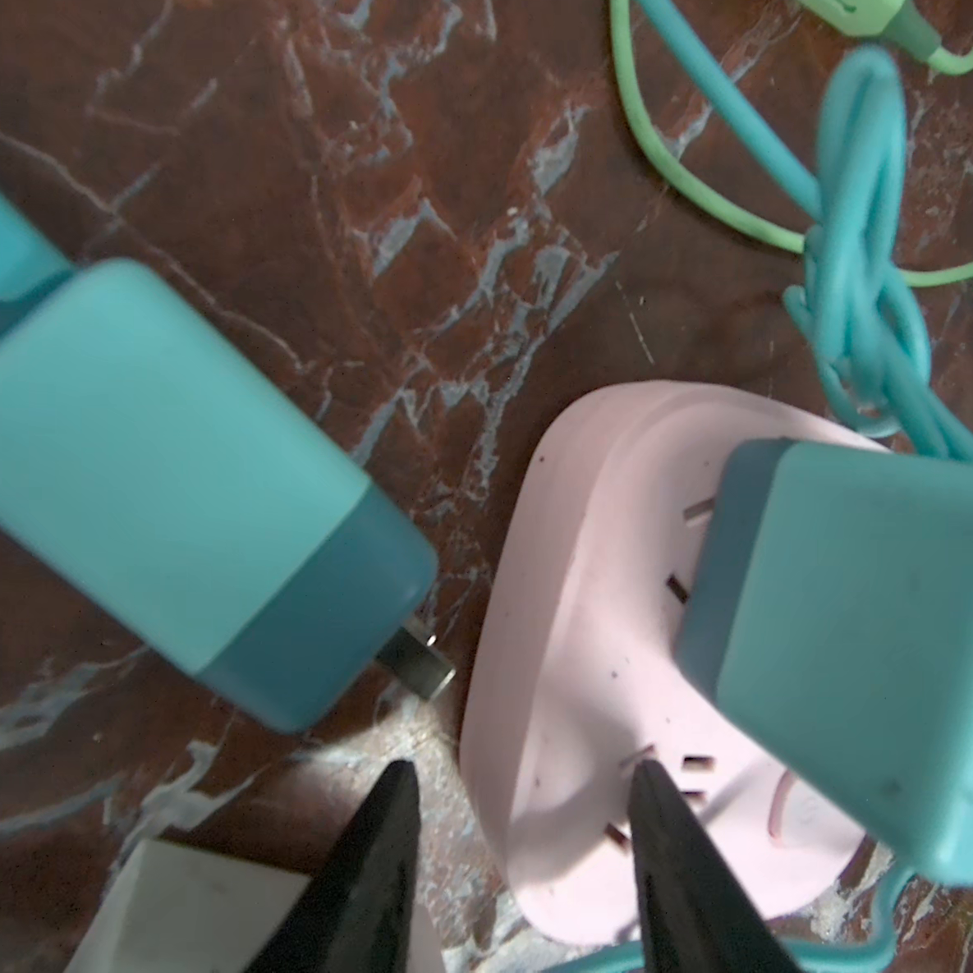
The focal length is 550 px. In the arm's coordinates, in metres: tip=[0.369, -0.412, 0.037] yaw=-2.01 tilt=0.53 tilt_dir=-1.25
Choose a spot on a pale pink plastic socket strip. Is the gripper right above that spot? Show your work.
Pale pink plastic socket strip: pixel (580, 694)
Where the gripper would land: (520, 797)
Error right in the picture ≈ 0.008 m
Error up in the picture ≈ 0.018 m
Picture right, in the arm's axes = (cos(yaw), sin(yaw)) = (cos(-2.01), sin(-2.01)) = (-0.425, -0.905)
Picture up, in the arm's axes = (-sin(yaw), cos(yaw)) = (0.905, -0.425)
Move = error right · picture right + error up · picture up = 0.008 · (-0.425, -0.905) + 0.018 · (0.905, -0.425) = (0.013, -0.015) m
Target = tip + move = (0.369, -0.412) + (0.013, -0.015) = (0.382, -0.427) m
Length of the move = √(0.013² + (-0.015)²) = 0.01985 m
Lined up (within 0.02 m)? 0.01985 < 0.02, so yes
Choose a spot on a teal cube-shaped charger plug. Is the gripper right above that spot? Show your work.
Teal cube-shaped charger plug: pixel (869, 642)
Where the gripper would land: (520, 797)
Error right in the picture ≈ 0.026 m
Error up in the picture ≈ 0.037 m
Picture right, in the arm's axes = (cos(yaw), sin(yaw)) = (cos(-2.01), sin(-2.01)) = (-0.425, -0.905)
Picture up, in the arm's axes = (-sin(yaw), cos(yaw)) = (0.905, -0.425)
Move = error right · picture right + error up · picture up = 0.026 · (-0.425, -0.905) + 0.037 · (0.905, -0.425) = (0.022, -0.039) m
Target = tip + move = (0.369, -0.412) + (0.022, -0.039) = (0.391, -0.451) m
Length of the move = √(0.022² + (-0.039)²) = 0.045 m
Lined up (within 0.02 m)? 0.045 ≥ 0.02, so no
